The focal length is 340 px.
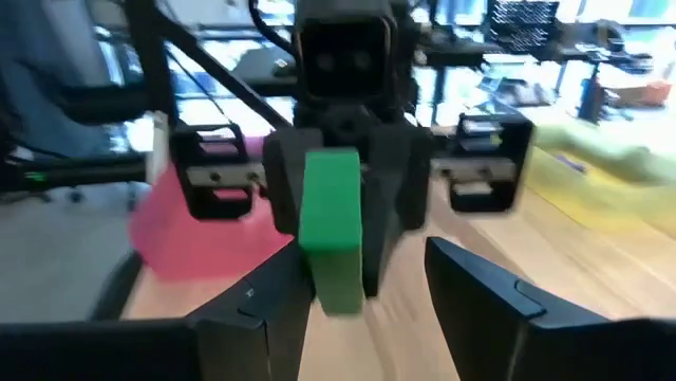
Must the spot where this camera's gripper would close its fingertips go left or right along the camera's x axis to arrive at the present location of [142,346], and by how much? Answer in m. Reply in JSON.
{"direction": "left", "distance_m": 0.032}

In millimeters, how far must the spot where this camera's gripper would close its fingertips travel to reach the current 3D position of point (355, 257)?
26

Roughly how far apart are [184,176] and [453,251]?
14.4cm

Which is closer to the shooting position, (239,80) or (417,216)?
(417,216)

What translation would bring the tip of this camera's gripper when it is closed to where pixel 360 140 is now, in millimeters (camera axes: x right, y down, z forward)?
(-2, -43, 58)

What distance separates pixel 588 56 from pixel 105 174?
3.117 meters

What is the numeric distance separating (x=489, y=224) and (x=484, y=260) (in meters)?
0.395

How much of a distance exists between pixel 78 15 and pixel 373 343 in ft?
8.709

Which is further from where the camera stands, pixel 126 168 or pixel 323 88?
pixel 126 168

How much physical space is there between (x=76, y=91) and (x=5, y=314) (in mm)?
1319

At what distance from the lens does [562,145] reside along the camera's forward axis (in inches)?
26.28

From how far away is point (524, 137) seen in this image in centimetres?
16.2

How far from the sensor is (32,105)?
75.10 inches

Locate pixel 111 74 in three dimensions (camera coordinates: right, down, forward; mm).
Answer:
(-1537, -768, 2250)

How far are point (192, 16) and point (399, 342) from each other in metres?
3.049

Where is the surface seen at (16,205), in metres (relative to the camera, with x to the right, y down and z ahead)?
(-1.936, 0.087, 2.014)

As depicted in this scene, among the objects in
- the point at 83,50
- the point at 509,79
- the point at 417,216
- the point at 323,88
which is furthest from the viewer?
the point at 509,79

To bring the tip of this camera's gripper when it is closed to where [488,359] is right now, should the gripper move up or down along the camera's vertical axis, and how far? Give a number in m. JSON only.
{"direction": "down", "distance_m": 0.017}

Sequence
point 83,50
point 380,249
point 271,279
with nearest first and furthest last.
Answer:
1. point 271,279
2. point 380,249
3. point 83,50

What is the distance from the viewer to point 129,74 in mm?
2289

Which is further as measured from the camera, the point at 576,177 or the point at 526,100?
the point at 526,100

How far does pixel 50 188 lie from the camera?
0.524 m

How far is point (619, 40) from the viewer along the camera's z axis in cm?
271.8

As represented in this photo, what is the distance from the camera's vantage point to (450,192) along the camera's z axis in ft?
0.638

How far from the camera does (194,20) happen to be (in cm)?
267.1

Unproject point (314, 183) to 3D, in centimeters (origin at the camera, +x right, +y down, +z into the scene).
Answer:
(-0.8, -0.2, 9.2)

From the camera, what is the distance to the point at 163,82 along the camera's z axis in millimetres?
473
